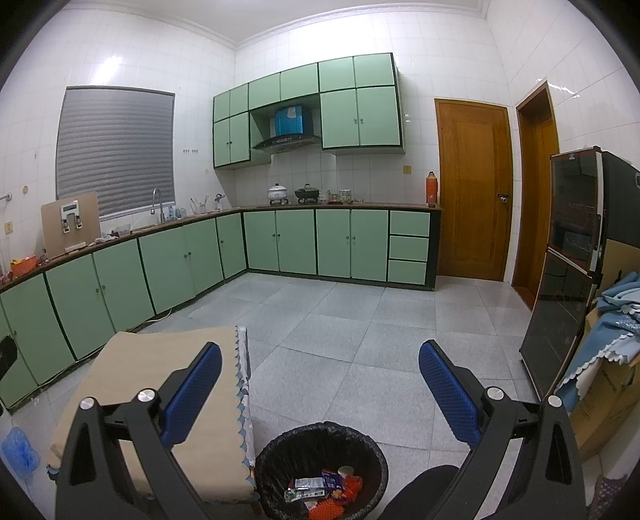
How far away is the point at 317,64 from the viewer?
1.96m

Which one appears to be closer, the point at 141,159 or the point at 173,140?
the point at 141,159

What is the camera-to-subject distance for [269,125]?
2.82 m

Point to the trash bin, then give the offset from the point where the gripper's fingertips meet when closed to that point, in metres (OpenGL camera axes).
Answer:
(320, 468), offset (-0.001, -0.608, -0.489)

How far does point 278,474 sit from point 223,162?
323.2 cm

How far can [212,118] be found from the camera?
2.64 metres

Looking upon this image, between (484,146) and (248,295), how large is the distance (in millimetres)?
3023

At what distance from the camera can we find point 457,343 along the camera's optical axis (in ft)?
4.63

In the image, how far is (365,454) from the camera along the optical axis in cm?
55.2

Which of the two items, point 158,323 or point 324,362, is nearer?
point 324,362

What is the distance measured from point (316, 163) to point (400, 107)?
4.054ft

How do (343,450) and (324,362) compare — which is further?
(324,362)

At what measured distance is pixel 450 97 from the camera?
1.96 meters

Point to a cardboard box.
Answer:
[600, 404]

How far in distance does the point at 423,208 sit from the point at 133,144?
2.96 metres

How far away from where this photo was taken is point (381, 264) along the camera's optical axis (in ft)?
7.64

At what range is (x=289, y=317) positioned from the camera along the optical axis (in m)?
1.92

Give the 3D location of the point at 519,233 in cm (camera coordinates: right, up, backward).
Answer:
(220.9, 43.3, -203.6)

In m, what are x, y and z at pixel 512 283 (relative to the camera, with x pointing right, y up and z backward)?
(2.215, -0.126, -2.189)
